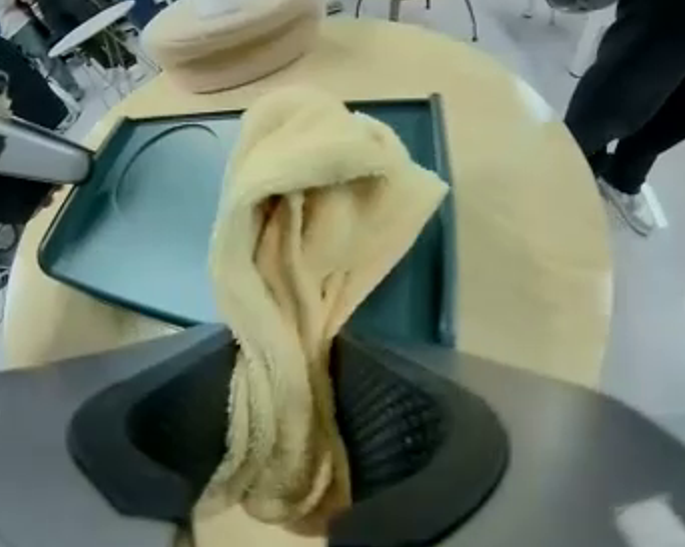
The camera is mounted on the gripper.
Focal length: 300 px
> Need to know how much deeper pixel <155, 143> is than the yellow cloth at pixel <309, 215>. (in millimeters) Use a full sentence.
Pixel <155, 143> is farther from the camera than the yellow cloth at pixel <309, 215> by 83 mm.
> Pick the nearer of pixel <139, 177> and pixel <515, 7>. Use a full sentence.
From the camera's viewpoint, the closer of pixel <139, 177> and pixel <515, 7> is pixel <139, 177>.
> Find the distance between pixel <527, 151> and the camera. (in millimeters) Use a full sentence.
The z-distance from the camera to pixel <527, 151> is 221 mm.
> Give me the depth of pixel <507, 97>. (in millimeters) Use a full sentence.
Pixel <507, 97> sits 242 mm from the camera.
